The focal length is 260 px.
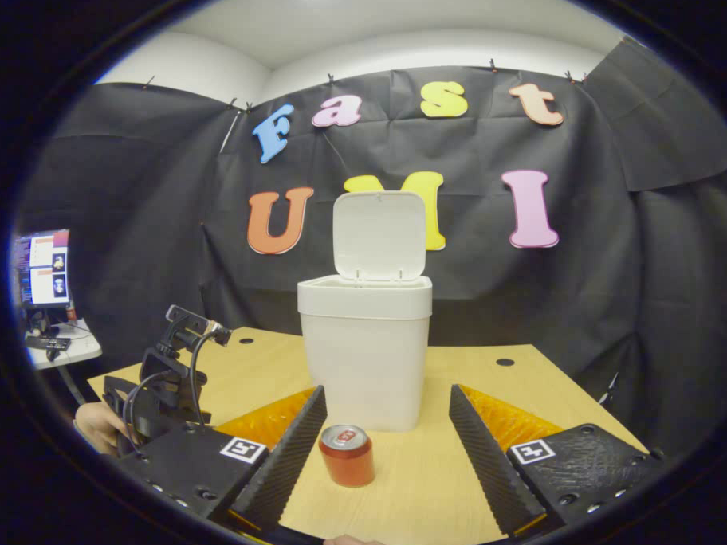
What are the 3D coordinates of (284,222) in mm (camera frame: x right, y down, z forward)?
(-319, -225, 978)

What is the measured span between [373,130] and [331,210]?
0.413 metres

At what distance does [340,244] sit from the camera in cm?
53.9

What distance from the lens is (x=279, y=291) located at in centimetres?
97.5

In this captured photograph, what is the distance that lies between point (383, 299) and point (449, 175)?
662mm

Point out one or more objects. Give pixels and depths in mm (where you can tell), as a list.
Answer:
- red pop can (347, 456): 219 mm
- monitor (45, 268)
- white garbage bin (367, 358): 356 mm

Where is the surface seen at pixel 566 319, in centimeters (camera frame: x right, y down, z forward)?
(66.6, 17.5, 63.6)

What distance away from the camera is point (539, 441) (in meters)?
0.056

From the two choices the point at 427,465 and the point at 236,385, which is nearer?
the point at 427,465

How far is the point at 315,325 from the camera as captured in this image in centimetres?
36.6

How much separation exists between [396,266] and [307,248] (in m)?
0.515

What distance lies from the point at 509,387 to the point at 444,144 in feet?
2.942

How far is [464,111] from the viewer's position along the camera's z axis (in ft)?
2.418

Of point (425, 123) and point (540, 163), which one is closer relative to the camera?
point (540, 163)

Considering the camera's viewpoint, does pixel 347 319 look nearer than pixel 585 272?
Yes

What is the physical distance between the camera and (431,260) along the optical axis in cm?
80.8

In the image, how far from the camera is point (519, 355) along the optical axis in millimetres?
634

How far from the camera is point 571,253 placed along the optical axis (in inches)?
24.17
